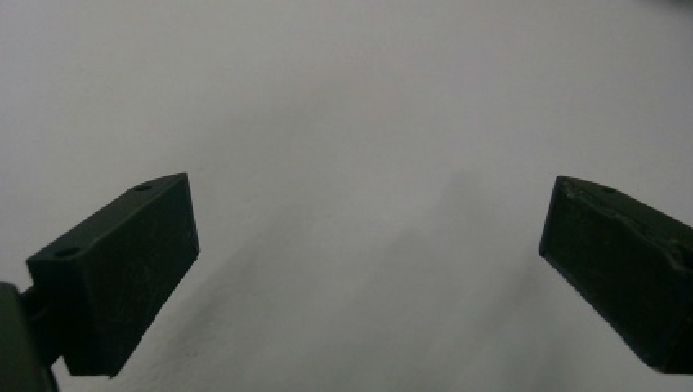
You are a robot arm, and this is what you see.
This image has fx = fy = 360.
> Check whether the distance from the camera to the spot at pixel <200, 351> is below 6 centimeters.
no
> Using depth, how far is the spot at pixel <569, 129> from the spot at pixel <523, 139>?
They're about 2.3 centimeters apart.
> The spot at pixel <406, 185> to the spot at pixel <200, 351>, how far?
~9.0 centimeters
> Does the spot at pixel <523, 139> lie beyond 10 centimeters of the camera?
yes
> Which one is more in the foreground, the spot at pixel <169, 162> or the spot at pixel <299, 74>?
The closer one is the spot at pixel <169, 162>.
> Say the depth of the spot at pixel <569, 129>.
Approximately 15.3 centimeters.
